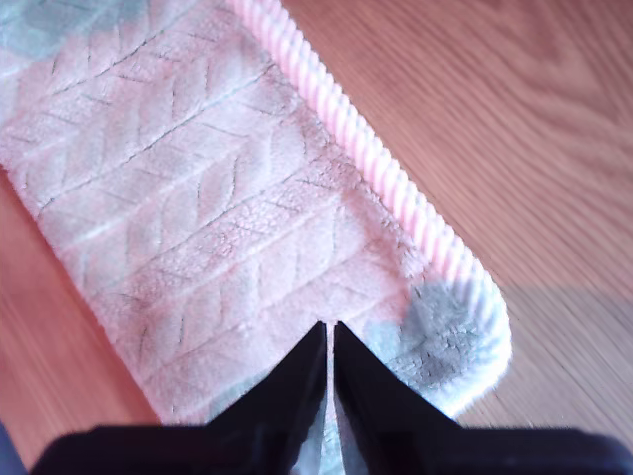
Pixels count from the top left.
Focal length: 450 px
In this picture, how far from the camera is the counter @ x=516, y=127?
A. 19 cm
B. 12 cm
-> A
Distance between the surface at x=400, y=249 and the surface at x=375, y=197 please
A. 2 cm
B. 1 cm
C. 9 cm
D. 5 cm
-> A
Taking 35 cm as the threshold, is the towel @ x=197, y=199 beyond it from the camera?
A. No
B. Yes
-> A
